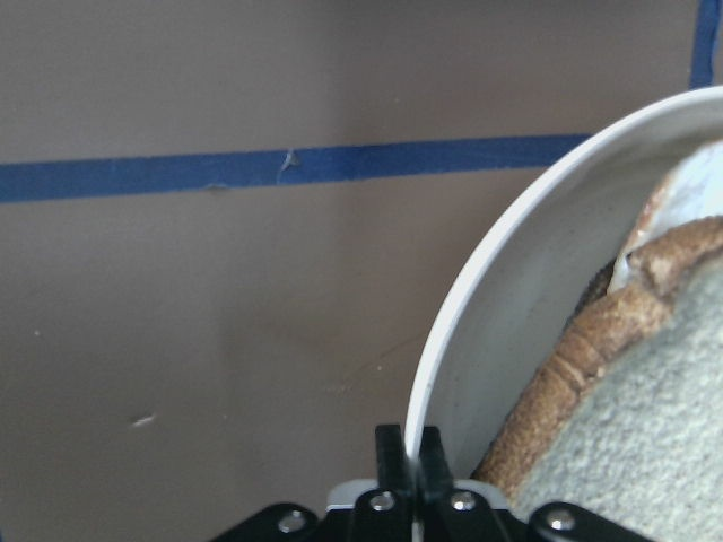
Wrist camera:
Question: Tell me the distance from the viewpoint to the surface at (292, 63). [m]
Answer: 0.157 metres

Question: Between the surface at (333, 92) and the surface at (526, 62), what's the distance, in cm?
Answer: 6.6 centimetres

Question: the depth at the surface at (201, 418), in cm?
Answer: 17.5 centimetres

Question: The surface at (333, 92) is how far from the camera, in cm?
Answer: 16.2 centimetres

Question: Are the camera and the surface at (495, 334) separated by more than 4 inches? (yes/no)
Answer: yes

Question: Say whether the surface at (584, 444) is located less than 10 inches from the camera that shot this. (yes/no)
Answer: yes

